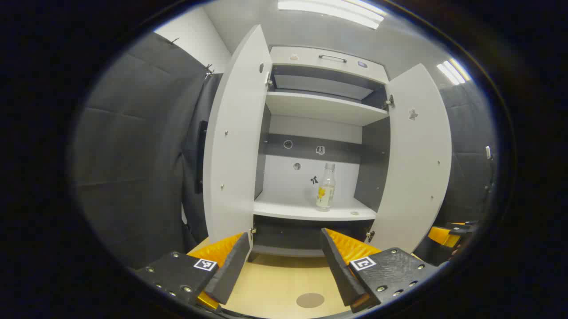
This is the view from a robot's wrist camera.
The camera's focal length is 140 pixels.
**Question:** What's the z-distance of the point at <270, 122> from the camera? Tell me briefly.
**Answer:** 747 mm or so.

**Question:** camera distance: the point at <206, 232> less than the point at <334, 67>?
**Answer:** No

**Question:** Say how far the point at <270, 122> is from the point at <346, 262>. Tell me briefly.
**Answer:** Estimated: 759 mm.

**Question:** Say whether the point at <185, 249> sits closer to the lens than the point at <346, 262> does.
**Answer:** No

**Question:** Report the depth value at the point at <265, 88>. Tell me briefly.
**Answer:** It's 430 mm away.

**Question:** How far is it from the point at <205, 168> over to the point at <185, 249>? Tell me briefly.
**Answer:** Close to 1326 mm.

